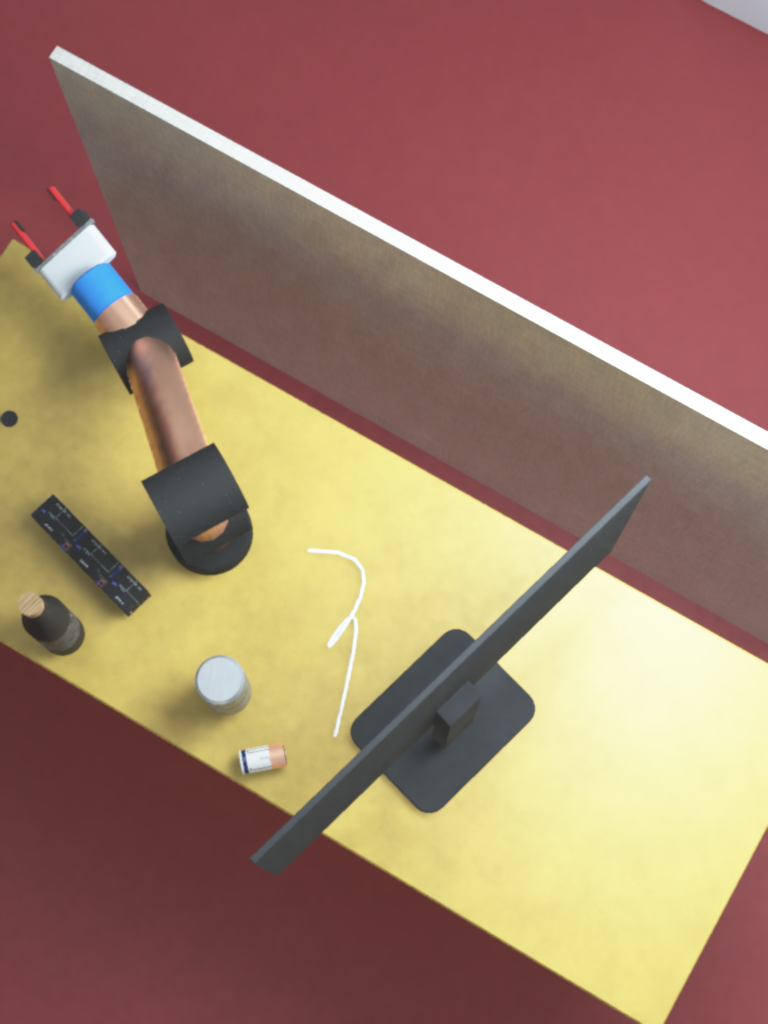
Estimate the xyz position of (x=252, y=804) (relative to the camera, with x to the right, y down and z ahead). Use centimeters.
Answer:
(-23.0, 51.3, 302.7)

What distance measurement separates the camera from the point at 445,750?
2367mm

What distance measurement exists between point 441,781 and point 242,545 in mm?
427

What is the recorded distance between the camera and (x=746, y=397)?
3200mm

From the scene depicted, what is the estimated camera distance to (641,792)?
2362 mm

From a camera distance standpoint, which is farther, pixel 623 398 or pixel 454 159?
pixel 454 159

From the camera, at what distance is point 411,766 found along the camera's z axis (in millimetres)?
2362

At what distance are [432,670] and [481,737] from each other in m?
0.11

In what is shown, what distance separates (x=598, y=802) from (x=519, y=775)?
11.3 cm

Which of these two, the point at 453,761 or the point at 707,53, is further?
the point at 707,53

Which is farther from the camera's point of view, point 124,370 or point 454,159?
point 454,159

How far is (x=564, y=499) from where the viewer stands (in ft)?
9.73

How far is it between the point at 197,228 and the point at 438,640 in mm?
791

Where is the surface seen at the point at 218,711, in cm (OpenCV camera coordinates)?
(-22.6, 27.2, 235.4)

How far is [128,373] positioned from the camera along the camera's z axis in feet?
7.63

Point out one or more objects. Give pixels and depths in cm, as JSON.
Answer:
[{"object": "bottle", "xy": [51, 623], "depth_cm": 225.6}]

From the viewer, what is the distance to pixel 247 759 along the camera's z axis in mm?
2343

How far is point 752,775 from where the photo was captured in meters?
2.37
